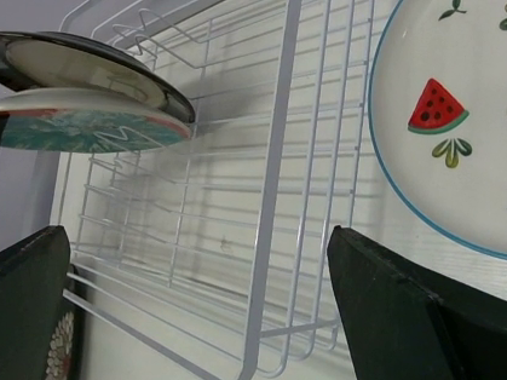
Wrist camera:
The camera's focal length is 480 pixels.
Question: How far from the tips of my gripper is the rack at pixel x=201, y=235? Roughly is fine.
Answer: Around 32 centimetres.

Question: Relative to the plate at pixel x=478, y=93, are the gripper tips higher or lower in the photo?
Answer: Lower.

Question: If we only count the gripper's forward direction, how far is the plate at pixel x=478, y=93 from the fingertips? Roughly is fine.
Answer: Around 13 centimetres.

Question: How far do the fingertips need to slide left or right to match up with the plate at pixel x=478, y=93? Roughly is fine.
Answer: Right by 16 centimetres.

